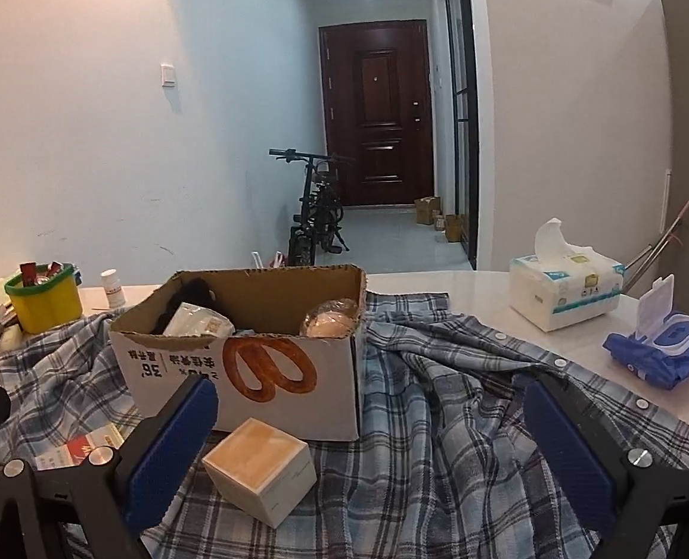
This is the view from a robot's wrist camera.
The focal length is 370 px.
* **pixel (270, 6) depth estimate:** 2.1 m
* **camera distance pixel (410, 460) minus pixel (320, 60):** -3.3 m
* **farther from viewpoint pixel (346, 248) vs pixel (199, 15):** pixel (346, 248)
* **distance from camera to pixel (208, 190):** 1.6 m
